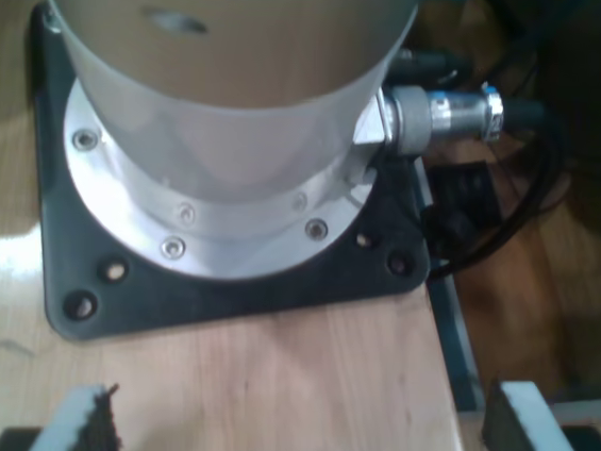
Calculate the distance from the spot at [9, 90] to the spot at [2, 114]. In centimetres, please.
1.1 centimetres.
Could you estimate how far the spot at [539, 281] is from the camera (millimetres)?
1095 millimetres.
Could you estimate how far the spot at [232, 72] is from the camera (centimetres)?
11.7 centimetres.
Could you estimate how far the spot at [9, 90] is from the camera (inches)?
10.5 inches.
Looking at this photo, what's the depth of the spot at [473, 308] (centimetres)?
106.7 centimetres.
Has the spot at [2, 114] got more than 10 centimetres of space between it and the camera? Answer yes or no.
Yes.
